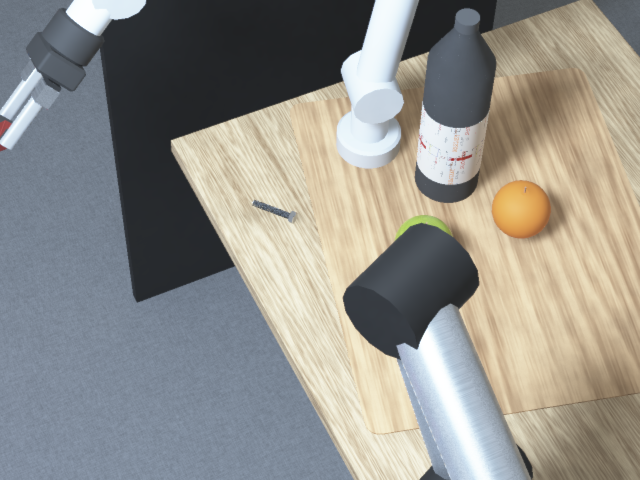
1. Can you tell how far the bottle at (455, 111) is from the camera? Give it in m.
about 1.94 metres
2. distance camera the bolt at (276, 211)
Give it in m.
about 2.06 metres
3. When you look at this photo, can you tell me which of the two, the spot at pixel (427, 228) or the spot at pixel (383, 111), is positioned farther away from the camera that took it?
the spot at pixel (383, 111)
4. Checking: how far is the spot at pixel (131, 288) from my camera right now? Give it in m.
about 2.88 metres
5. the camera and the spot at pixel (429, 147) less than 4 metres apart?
yes
